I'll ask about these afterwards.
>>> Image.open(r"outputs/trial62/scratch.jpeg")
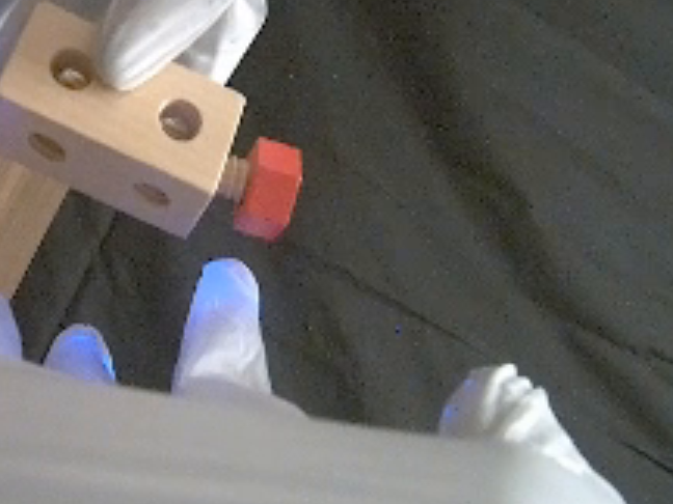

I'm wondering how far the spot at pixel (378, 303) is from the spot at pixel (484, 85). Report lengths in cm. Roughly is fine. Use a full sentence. In the real scene, the spot at pixel (484, 85) and the spot at pixel (378, 303) are separated by 27 cm, point to point.
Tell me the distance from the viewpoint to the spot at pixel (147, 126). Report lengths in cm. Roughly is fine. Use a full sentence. The distance between the lens and the spot at pixel (147, 126) is 18 cm.
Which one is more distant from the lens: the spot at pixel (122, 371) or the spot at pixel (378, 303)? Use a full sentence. Given the spot at pixel (122, 371) and the spot at pixel (378, 303), the farther one from the lens is the spot at pixel (378, 303).
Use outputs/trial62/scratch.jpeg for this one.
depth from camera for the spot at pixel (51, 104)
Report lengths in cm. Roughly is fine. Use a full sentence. The spot at pixel (51, 104) is at a depth of 17 cm.
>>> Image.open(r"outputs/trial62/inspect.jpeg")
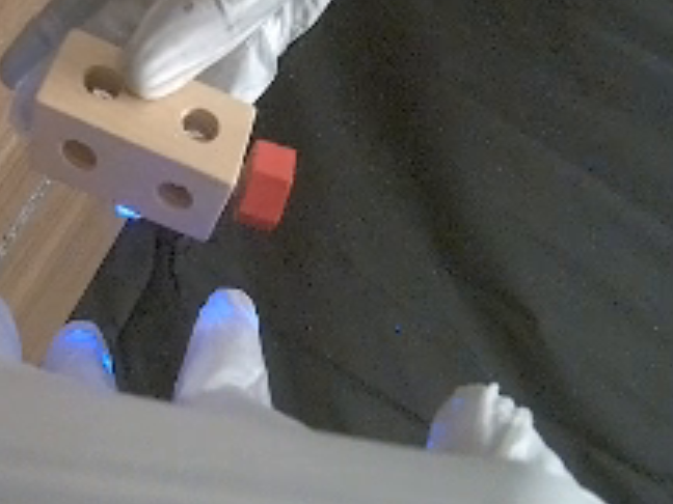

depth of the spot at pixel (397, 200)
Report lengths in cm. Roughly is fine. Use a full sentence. The spot at pixel (397, 200) sits 85 cm from the camera.
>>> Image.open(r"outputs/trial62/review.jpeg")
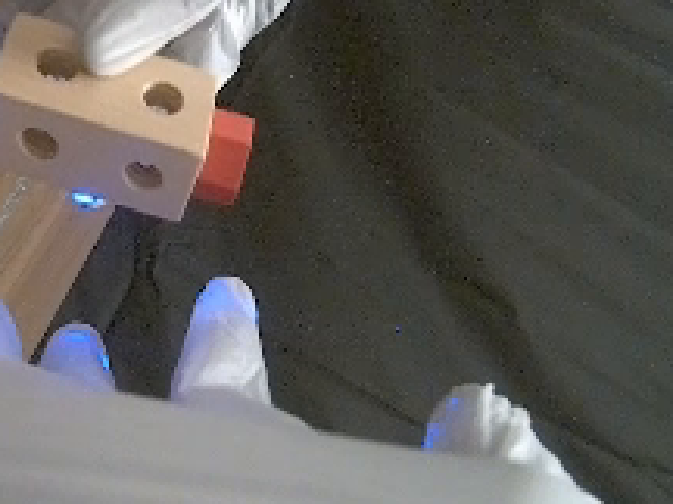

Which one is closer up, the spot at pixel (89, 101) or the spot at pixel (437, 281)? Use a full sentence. Of the spot at pixel (89, 101) and the spot at pixel (437, 281), the camera is closer to the spot at pixel (89, 101).
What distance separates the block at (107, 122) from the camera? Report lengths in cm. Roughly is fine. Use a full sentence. From the viewpoint of this photo, the block at (107, 122) is 18 cm away.
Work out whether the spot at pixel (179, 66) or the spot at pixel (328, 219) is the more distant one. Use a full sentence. Seen from the camera, of the spot at pixel (179, 66) and the spot at pixel (328, 219) the further one is the spot at pixel (328, 219).
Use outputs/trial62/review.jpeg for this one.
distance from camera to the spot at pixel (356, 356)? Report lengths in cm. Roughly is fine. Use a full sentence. The scene depth at the spot at pixel (356, 356) is 76 cm.
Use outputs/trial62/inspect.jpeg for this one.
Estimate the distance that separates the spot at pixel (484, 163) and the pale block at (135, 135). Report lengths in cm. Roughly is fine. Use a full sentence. Taking depth into account, the spot at pixel (484, 163) and the pale block at (135, 135) are 75 cm apart.
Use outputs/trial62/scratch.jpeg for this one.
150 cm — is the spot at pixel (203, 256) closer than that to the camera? yep
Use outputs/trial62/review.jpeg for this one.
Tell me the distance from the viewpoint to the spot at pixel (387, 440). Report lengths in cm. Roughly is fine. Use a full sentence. The spot at pixel (387, 440) sits 73 cm from the camera.
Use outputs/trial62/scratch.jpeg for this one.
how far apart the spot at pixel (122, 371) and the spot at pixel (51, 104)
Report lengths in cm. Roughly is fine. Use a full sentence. Going straight from the spot at pixel (122, 371) to the spot at pixel (51, 104) covers 49 cm.
